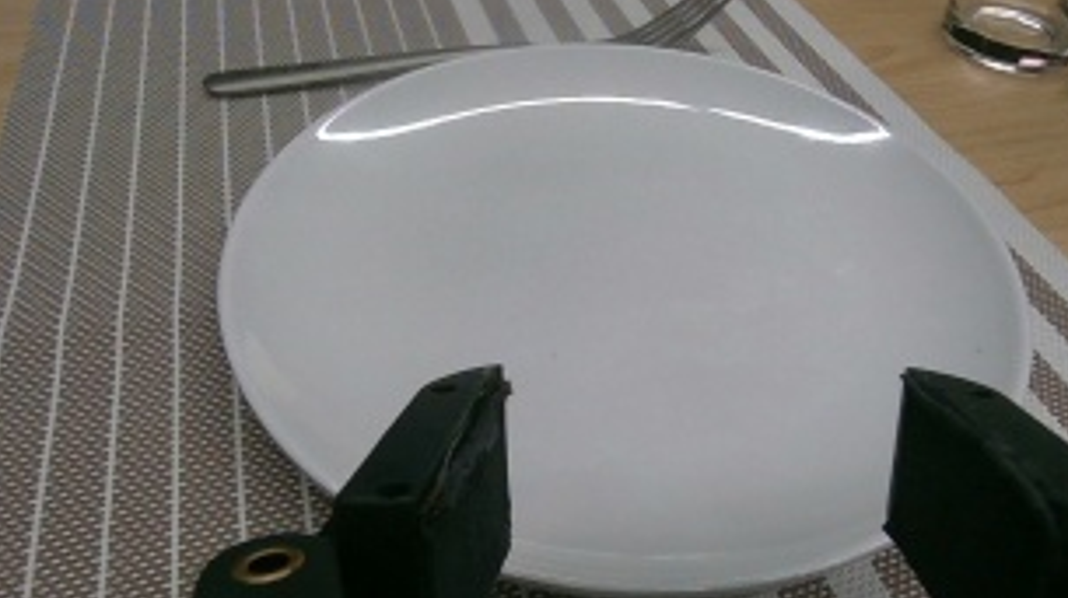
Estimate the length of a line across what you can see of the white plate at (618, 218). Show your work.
Real size: about 19.0 cm
Edge pixels: (222, 321), (1024, 321)
Apparent size = 1024 - 222 = 802 px
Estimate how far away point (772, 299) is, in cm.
20.6
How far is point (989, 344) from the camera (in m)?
0.187
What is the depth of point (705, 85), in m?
0.258
